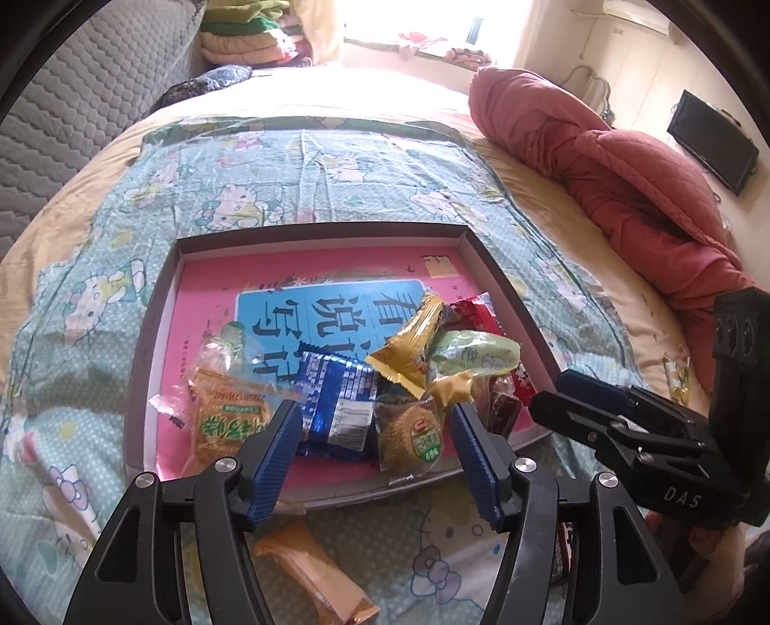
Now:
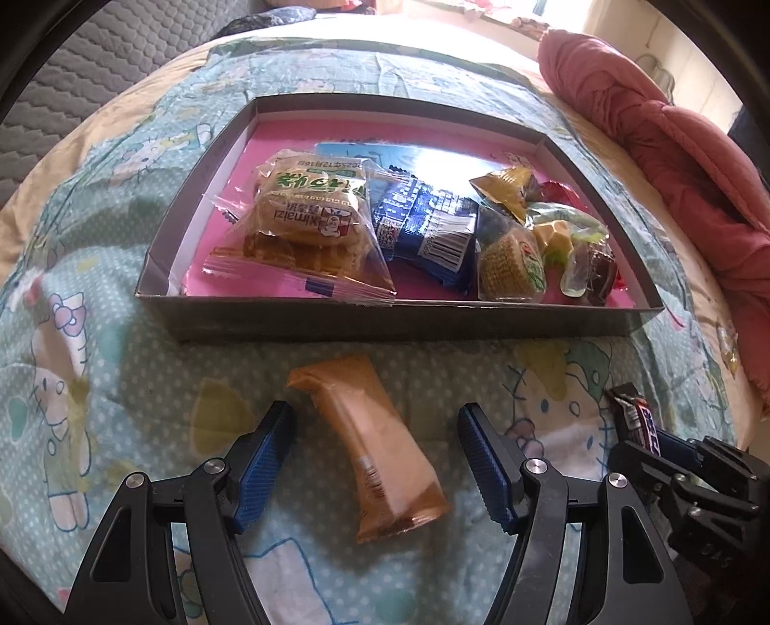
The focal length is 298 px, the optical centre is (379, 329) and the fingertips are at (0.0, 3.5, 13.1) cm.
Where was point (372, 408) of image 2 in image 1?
[315, 563]
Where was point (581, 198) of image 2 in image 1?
[496, 310]
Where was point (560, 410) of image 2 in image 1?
[464, 532]
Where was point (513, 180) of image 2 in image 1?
[415, 340]
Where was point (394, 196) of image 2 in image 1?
[303, 388]
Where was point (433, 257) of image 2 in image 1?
[340, 445]
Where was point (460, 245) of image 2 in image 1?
[361, 434]
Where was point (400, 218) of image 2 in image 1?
[308, 414]
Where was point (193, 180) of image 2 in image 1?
[137, 373]
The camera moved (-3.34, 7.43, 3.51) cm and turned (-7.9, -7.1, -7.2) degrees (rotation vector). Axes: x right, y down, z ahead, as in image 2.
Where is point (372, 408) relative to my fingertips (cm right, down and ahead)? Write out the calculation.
In image 1: (315, 563)
Lens distortion: too large to triangulate
Depth ~ 10.2 cm
Right of the camera = (x - centre x) * depth / focal length = (372 - 379) * 10.2 / 298 = -0.2 cm
Down from the camera = (y - centre y) * depth / focal length = (408 - 329) * 10.2 / 298 = 2.7 cm
Offset = (right, down, depth) - fingertips = (-0.2, 2.7, 10.2) - (0.0, 3.5, 13.1) = (-0.2, -0.8, -2.9) cm
If I closed now, would that point be between the fingertips? maybe
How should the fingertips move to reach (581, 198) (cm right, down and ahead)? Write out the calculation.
In image 1: (496, 310)
Lens distortion: too large to triangulate
Depth ~ 20.3 cm
Right of the camera ~ 18.3 cm
Down from the camera ~ -11.9 cm
Offset = (right, down, depth) - fingertips = (18.3, -11.9, 20.3) - (0.0, 3.5, 13.1) = (18.3, -15.4, 7.2) cm
If I closed now, would that point be between the fingertips? no
